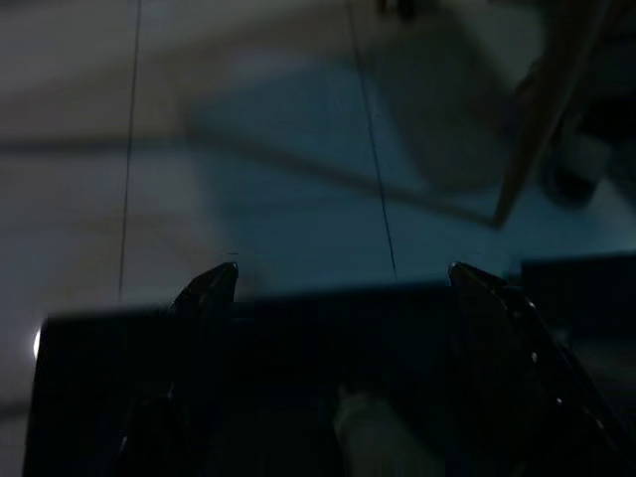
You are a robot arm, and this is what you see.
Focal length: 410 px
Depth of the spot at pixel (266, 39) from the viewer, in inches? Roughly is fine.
Approx. 36 in
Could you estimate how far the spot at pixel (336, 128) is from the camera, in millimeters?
Approx. 850 mm
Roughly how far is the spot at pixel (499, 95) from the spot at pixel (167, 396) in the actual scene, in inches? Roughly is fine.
Approx. 39 in
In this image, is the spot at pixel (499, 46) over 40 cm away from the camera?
Yes
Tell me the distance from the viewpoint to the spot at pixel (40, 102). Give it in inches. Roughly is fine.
Approx. 34 in
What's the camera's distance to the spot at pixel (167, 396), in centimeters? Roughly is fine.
Approx. 7 cm
